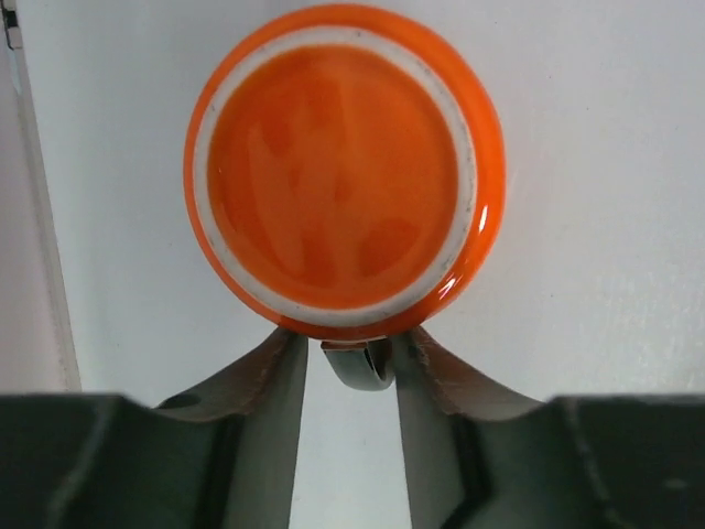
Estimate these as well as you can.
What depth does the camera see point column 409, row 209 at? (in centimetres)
Roughly 10.1 cm.
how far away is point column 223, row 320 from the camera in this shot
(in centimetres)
Roughly 21.8 cm.
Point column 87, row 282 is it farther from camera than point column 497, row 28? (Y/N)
Y.
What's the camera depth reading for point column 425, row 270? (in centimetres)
Roughly 10.2 cm.
